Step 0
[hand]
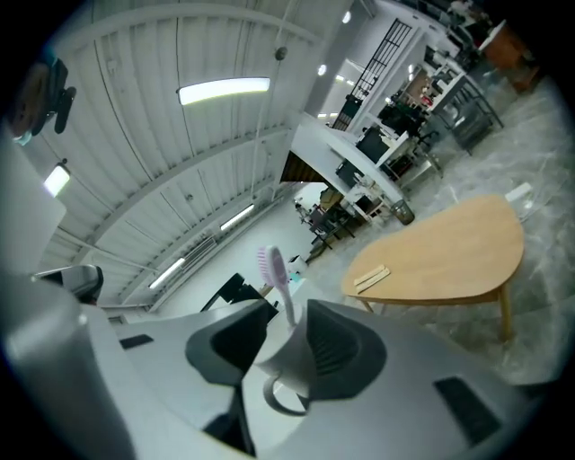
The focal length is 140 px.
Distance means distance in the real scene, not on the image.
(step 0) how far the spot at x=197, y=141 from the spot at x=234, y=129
Around 2.2 feet
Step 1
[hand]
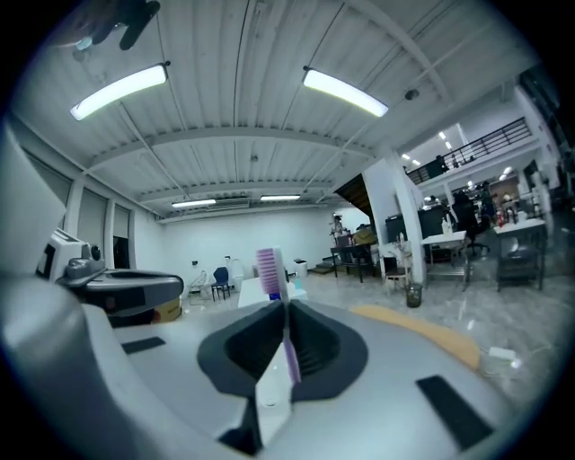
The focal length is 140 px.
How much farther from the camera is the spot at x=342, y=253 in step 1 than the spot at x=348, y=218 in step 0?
2.2 feet
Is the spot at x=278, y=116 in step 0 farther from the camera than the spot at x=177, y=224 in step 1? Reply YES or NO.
NO
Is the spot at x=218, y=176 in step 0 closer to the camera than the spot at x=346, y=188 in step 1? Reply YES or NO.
YES
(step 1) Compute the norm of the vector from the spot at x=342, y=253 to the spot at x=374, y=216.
Around 4.7 feet
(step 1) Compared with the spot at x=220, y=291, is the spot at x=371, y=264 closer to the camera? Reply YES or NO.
YES
